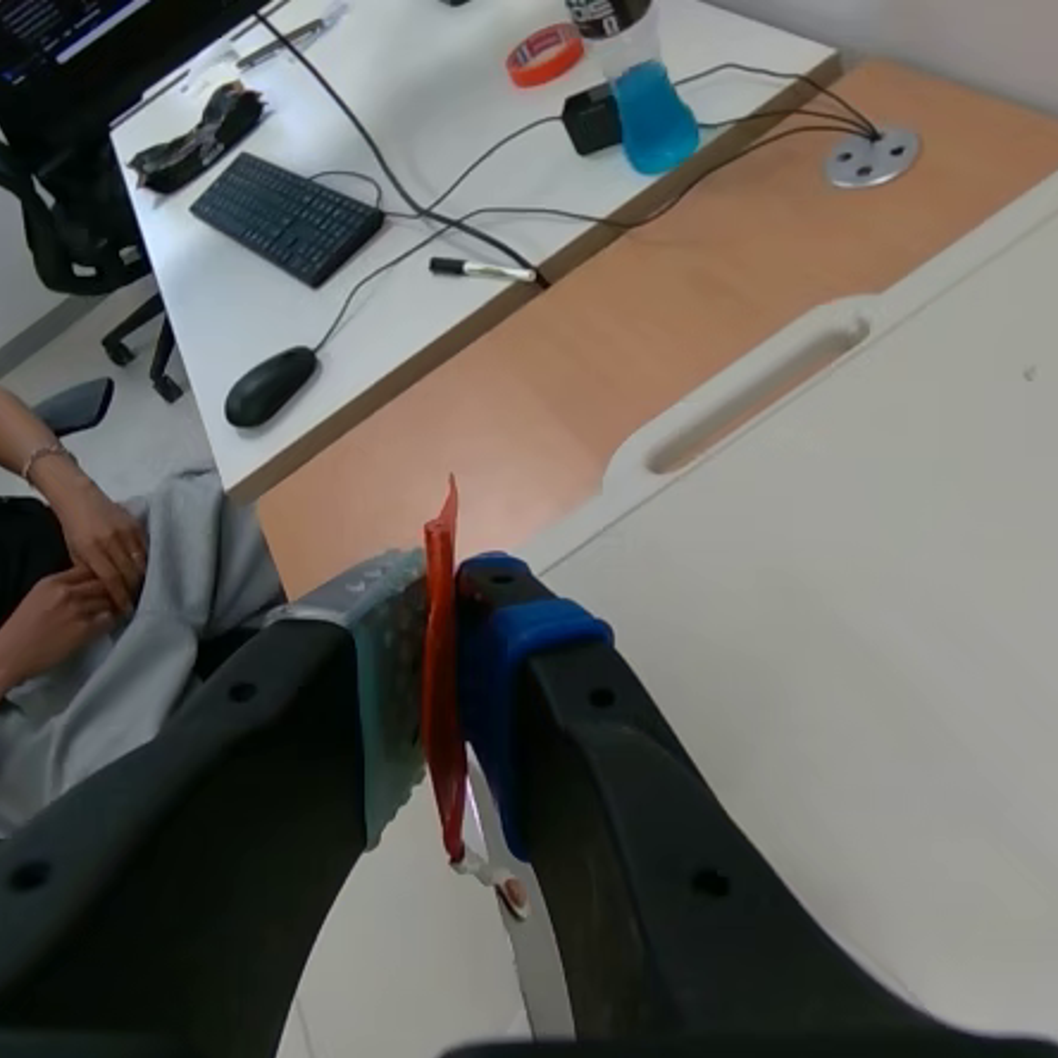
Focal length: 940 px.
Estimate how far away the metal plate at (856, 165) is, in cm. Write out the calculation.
Real size ≈ 7.3 cm
Edge pixels: (824, 169), (917, 149)
Size in pixels = √((917 − 824)² + (169 − 149)²) = 95 px
Distance = focal length × real size / size in pixels = 940 × 7.3 / 95 = 72.2 cm
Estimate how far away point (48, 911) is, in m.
0.06
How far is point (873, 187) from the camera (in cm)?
74.1
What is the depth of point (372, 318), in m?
0.92
